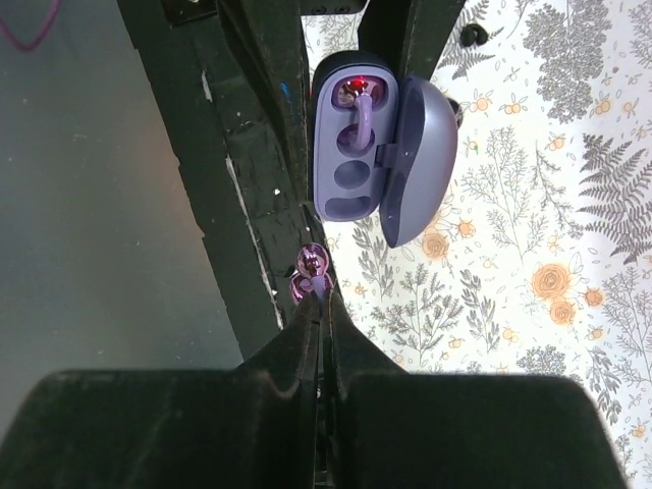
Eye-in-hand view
1. how far away is the spot at (178, 201) from the camera in this shot
17.1 in
2. Please tell me the depth of the spot at (88, 328) as seen from the camera.
18.2 in
3. In this picture, how far from the camera is the spot at (481, 328)?
18.2 in
4. For the spot at (74, 225) and the spot at (422, 178), which is farther from the camera?
the spot at (74, 225)
5. I need to know if the spot at (555, 66) is closer than 7 in to the camera.
no
6. Distance between the spot at (178, 201) and the spot at (481, 328) please
14.6 in
